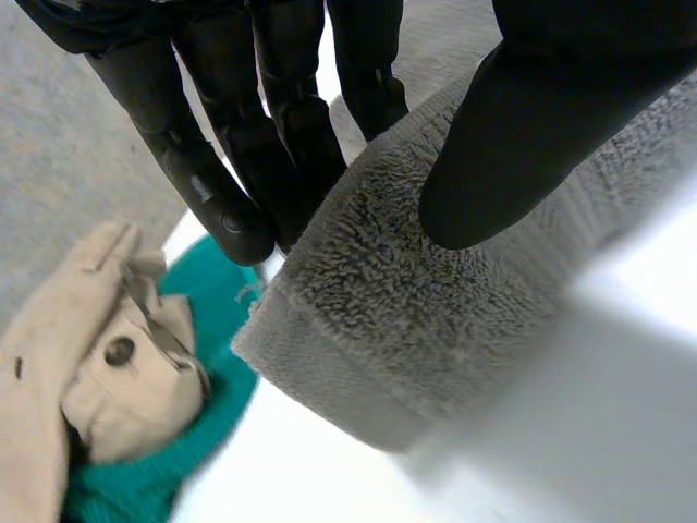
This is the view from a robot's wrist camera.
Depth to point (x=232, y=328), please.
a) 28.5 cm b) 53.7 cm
a) 28.5 cm
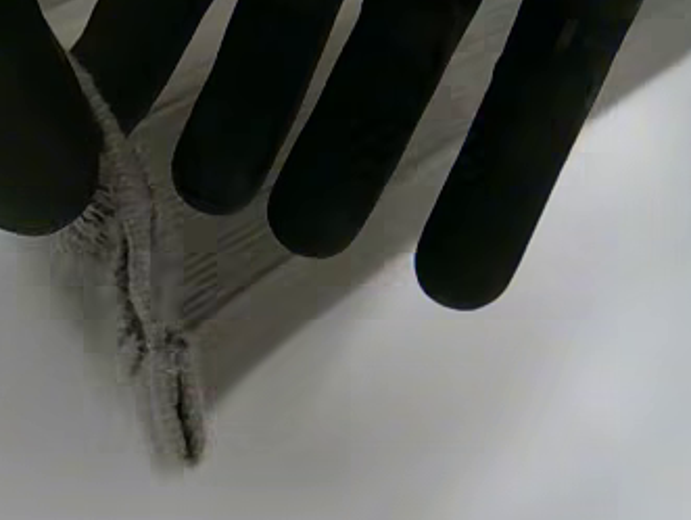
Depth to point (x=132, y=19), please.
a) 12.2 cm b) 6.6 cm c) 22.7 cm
a) 12.2 cm
